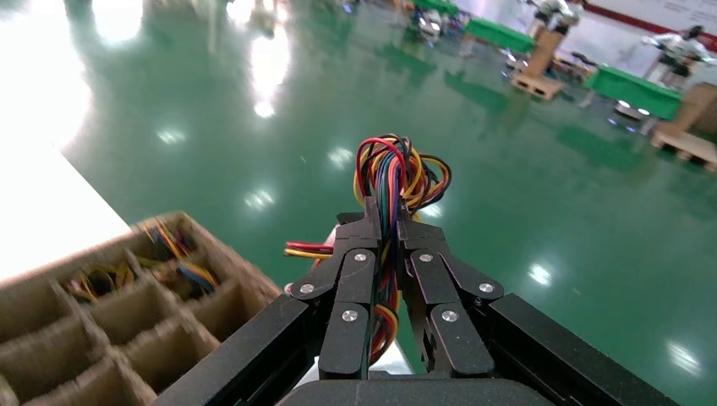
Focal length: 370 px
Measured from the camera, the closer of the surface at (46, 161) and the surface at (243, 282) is the surface at (243, 282).
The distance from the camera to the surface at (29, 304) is 468 millimeters.
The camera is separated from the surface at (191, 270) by 549 millimeters.
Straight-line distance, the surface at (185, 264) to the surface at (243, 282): 92 millimeters.
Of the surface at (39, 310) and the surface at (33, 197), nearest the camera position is the surface at (39, 310).
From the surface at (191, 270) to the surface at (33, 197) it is 683 millimeters.
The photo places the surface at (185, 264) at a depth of 562 millimeters.
